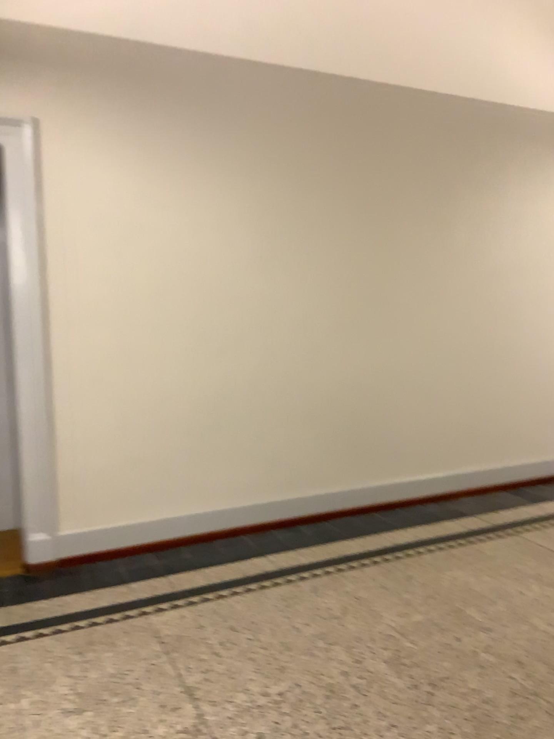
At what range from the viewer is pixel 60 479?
357cm

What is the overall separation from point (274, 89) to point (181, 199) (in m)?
0.96

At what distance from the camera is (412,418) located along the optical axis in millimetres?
4645

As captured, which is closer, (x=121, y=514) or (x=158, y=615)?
(x=158, y=615)

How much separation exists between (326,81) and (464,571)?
10.5 ft

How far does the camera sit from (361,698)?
92.3 inches

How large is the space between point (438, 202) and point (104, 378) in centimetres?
274

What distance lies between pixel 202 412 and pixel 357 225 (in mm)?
1688

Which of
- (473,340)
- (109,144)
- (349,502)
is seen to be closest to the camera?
(109,144)

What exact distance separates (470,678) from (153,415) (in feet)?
7.30

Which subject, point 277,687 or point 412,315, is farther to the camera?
point 412,315

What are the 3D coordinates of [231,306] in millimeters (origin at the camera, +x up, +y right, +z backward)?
(391, -302, -3939)

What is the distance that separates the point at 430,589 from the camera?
10.6ft

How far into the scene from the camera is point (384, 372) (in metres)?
4.50

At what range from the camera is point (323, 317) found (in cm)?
424

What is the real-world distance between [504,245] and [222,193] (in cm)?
239

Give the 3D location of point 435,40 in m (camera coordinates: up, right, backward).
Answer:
(2.32, 1.12, -4.38)

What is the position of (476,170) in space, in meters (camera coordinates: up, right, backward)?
(1.50, 1.51, -4.72)

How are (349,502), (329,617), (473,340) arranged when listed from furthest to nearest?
(473,340)
(349,502)
(329,617)

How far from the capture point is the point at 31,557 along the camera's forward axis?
3.50 metres

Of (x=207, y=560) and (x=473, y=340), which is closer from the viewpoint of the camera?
(x=207, y=560)

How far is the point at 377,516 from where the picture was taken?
170 inches

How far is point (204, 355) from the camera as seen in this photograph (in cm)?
389
